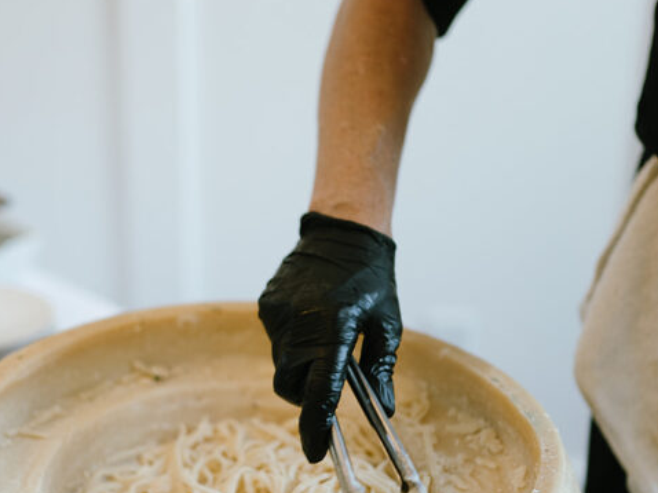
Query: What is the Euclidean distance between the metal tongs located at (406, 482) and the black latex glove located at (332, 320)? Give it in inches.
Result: 5.9in
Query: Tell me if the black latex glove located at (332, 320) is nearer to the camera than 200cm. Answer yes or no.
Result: yes
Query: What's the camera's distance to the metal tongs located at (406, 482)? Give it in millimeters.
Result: 1045mm
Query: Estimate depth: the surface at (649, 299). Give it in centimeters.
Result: 140.2cm
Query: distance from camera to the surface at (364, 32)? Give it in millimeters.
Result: 1384mm
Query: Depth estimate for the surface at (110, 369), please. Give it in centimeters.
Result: 128.3cm
